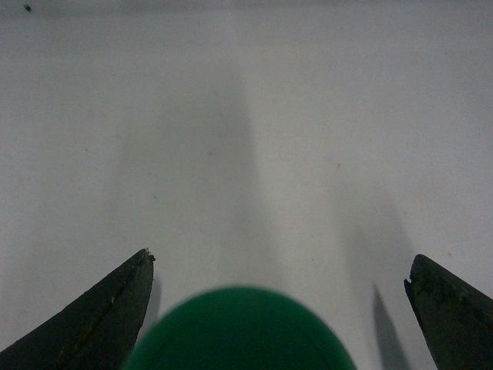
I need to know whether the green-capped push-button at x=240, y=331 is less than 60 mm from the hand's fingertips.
Yep.
